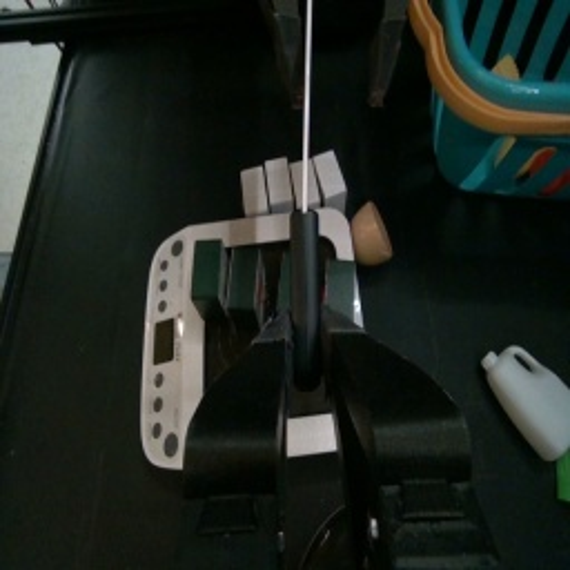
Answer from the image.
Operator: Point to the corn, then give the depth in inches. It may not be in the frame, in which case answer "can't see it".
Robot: can't see it
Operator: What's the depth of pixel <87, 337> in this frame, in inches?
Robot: 12.7 inches.
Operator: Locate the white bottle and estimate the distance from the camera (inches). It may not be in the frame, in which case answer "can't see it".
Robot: <531, 399>, 10.5 inches
